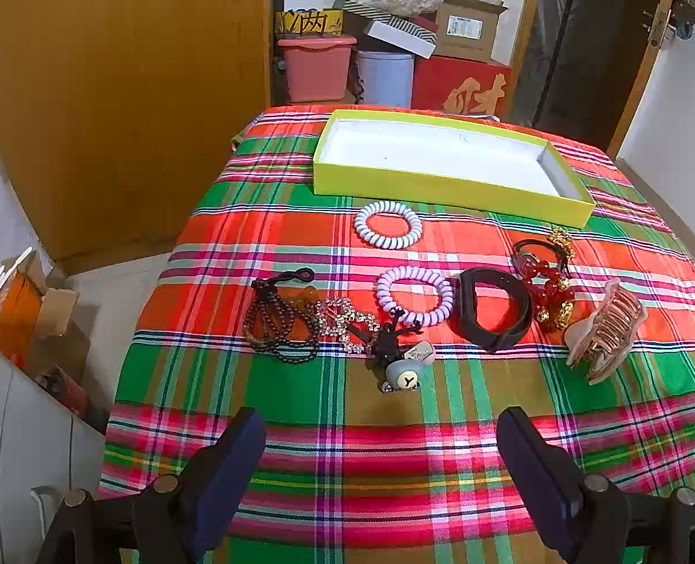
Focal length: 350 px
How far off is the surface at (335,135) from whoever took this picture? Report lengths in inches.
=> Estimated at 15.6in.
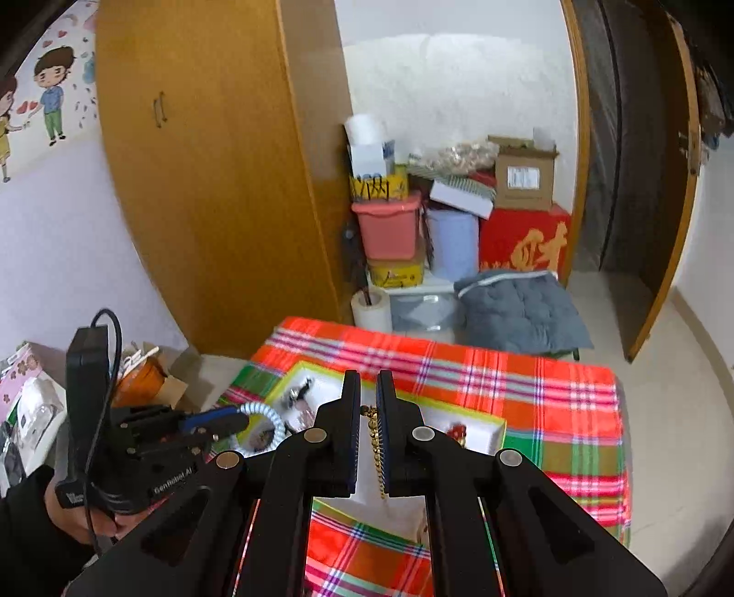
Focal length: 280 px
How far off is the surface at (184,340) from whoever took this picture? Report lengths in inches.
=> Estimated at 45.1in.
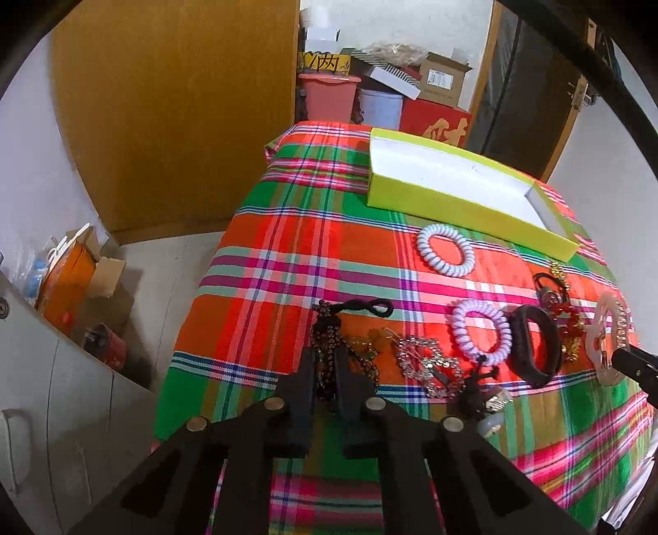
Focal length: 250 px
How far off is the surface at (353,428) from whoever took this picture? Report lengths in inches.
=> Estimated at 2.6in.
